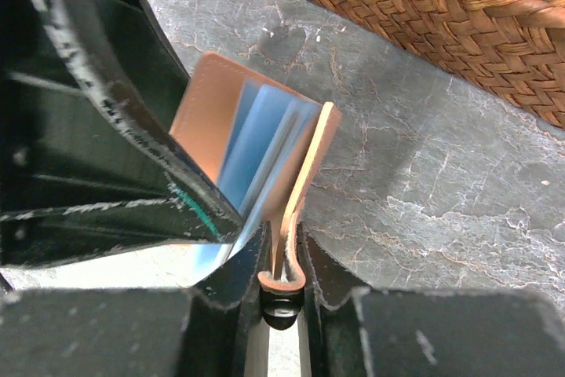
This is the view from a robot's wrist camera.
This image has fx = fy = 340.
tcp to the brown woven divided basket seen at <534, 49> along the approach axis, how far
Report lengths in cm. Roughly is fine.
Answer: 3 centimetres.
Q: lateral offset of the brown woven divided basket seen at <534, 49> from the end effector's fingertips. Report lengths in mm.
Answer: Right 90 millimetres.
